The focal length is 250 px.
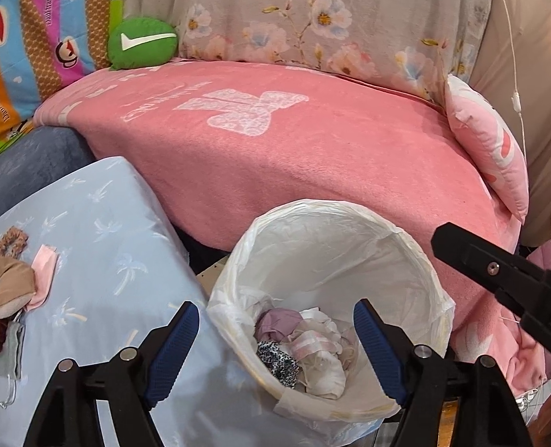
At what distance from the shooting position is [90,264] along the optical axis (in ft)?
0.730

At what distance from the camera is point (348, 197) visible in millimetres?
319

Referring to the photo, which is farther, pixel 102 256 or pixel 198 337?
pixel 102 256

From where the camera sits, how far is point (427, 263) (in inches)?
9.85

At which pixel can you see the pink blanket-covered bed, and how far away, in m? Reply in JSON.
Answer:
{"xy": [292, 144], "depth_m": 0.360}

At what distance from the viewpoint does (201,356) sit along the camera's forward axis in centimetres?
17.6

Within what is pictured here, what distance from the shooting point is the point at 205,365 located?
17.2 centimetres

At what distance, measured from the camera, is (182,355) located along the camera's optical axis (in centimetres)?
8.7

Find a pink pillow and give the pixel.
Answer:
(488,144)

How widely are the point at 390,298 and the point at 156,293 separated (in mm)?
298

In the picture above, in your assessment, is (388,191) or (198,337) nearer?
(198,337)

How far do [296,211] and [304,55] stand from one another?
793mm

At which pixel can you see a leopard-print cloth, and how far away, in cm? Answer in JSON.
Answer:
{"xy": [276, 360], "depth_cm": 31.6}

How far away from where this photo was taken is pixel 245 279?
0.857ft

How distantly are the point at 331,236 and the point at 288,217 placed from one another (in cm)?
7.6

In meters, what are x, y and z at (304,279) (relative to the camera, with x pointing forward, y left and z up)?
(0.391, -0.046, -0.090)

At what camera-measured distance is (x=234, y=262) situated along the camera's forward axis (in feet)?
0.747

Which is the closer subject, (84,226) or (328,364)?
(84,226)

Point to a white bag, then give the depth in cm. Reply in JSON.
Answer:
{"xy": [424, 264], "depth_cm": 25.4}

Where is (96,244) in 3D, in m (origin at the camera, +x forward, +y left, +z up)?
(0.242, 0.219, -0.022)

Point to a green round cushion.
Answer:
(142,42)

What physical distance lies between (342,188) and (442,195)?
0.177 meters
